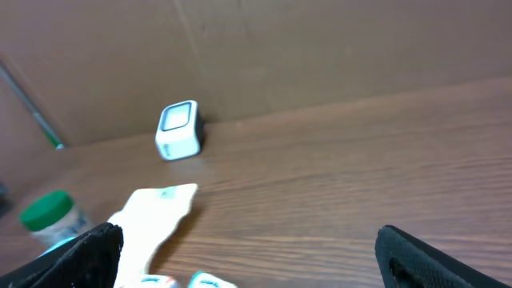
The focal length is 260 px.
<question>Align with the green lid at (49, 209): left or right?</question>
<answer>left</answer>
<question>How much does the wrist need to advance for the fingertips to be even with the green lid at (49, 209)?</question>
<answer>22.4 centimeters</answer>
